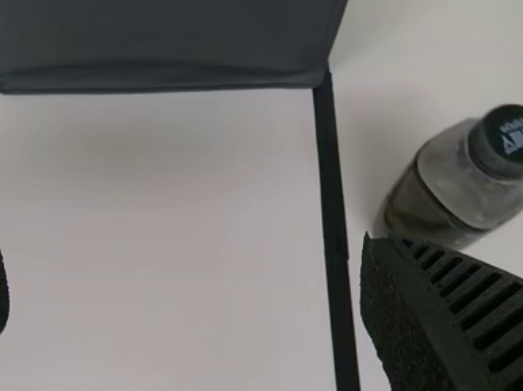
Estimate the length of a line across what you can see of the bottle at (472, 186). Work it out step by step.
Real size ≈ 6.4 cm
Edge pixels: (440, 135), (498, 226)
Size in the image = √((498 - 440)² + (226 - 135)²) = 108 px
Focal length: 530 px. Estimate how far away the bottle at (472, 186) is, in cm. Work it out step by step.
Depth = focal length · real size / size in the image = 530 · 6.4 / 108 = 31.4 cm
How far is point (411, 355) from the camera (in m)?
0.09
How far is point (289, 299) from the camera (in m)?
0.41
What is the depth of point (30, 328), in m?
0.40
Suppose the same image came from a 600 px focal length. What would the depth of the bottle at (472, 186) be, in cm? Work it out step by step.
Depth = focal length · real size / size in the image = 600 · 6.4 / 108 = 35.6 cm
